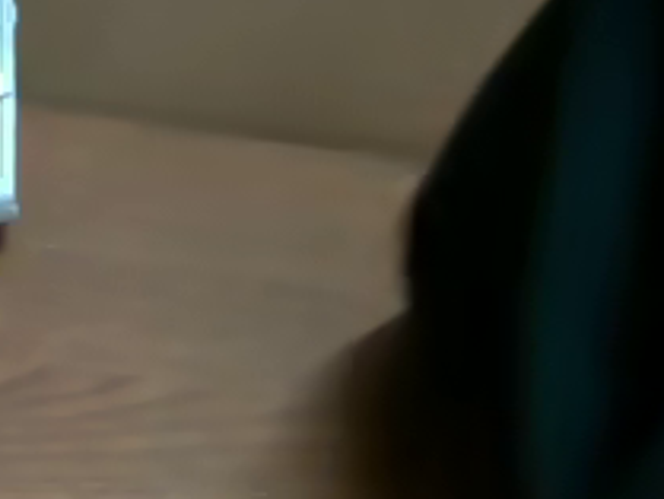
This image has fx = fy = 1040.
is the surface at (55, 306) further away than 12 inches from cam
(Y/N)
Y
Estimate depth: the surface at (179, 360). Answer in a sentence.
As far as I can tell, the surface at (179, 360) is 16.3 inches from the camera.
i need the depth for the surface at (627, 252)
Answer in a sentence.
The camera is separated from the surface at (627, 252) by 11.0 inches.
Check whether the distance from the camera to the surface at (217, 154) exceeds 40 inches. (Y/N)
N
Compared with the surface at (119, 182), is the surface at (46, 313) closer to the camera? (Y/N)
Y
Straight-line distance, the surface at (217, 154) to the surface at (46, 313)? Answer in a sentence.
The surface at (217, 154) and the surface at (46, 313) are 7.8 inches apart.
